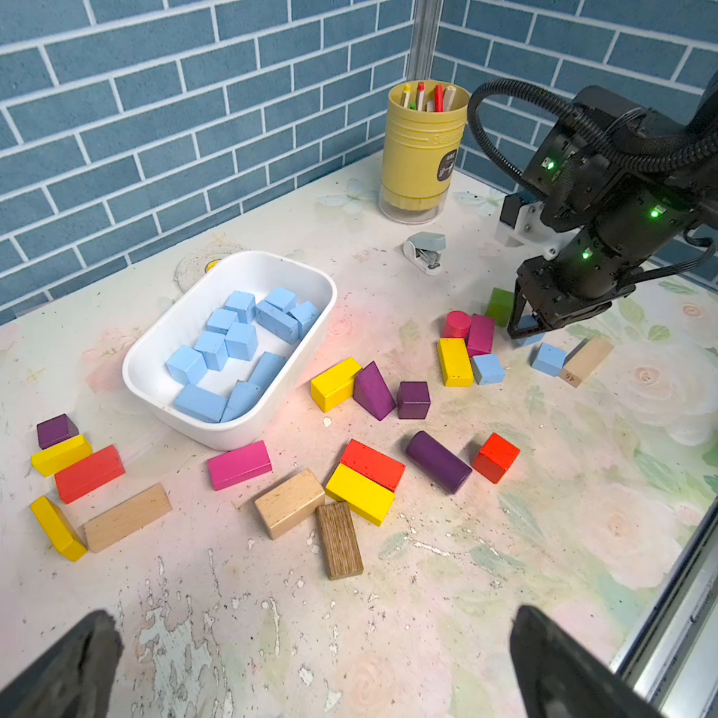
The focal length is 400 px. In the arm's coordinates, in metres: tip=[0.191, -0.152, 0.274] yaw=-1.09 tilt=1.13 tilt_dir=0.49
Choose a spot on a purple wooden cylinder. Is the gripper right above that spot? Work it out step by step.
Purple wooden cylinder: at (426, 450)
Going straight down, the gripper lands at: (314, 687)
Gap right in the image ≈ 0.108 m
Gap up in the image ≈ 0.173 m
Image right, in the arm's axes = (cos(yaw), sin(yaw)) = (cos(-1.09), sin(-1.09)) = (0.462, -0.887)
Image up, in the arm's axes = (-sin(yaw), cos(yaw)) = (0.887, 0.462)
Move = gap right * image right + gap up * image up = 0.108 * (0.462, -0.887) + 0.173 * (0.887, 0.462) = (0.203, -0.016) m
New position = tip + move = (0.191, -0.152) + (0.203, -0.016) = (0.394, -0.168) m
Length of the move = sqrt(0.203^2 + (-0.016)^2) = 0.204 m
Lined up (within 0.02 m)? 0.204 >= 0.02, so no
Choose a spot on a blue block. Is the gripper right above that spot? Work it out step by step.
Blue block: at (186, 367)
Going straight down, the gripper lands at: (314, 687)
Gap right in the image ≈ -0.140 m
Gap up in the image ≈ 0.269 m
Image right, in the arm's axes = (cos(yaw), sin(yaw)) = (cos(-1.09), sin(-1.09)) = (0.462, -0.887)
Image up, in the arm's axes = (-sin(yaw), cos(yaw)) = (0.887, 0.462)
Move = gap right * image right + gap up * image up = -0.140 * (0.462, -0.887) + 0.269 * (0.887, 0.462) = (0.174, 0.248) m
New position = tip + move = (0.191, -0.152) + (0.174, 0.248) = (0.365, 0.096) m
Length of the move = sqrt(0.174^2 + 0.248^2) = 0.303 m
Lined up (within 0.02 m)? 0.303 >= 0.02, so no
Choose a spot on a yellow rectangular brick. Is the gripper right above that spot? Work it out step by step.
Yellow rectangular brick: at (370, 499)
Going straight down, the gripper lands at: (314, 687)
Gap right in the image ≈ 0.052 m
Gap up in the image ≈ 0.132 m
Image right, in the arm's axes = (cos(yaw), sin(yaw)) = (cos(-1.09), sin(-1.09)) = (0.462, -0.887)
Image up, in the arm's axes = (-sin(yaw), cos(yaw)) = (0.887, 0.462)
Move = gap right * image right + gap up * image up = 0.052 * (0.462, -0.887) + 0.132 * (0.887, 0.462) = (0.141, 0.015) m
New position = tip + move = (0.191, -0.152) + (0.141, 0.015) = (0.332, -0.137) m
Length of the move = sqrt(0.141^2 + 0.015^2) = 0.142 m
Lined up (within 0.02 m)? 0.142 >= 0.02, so no
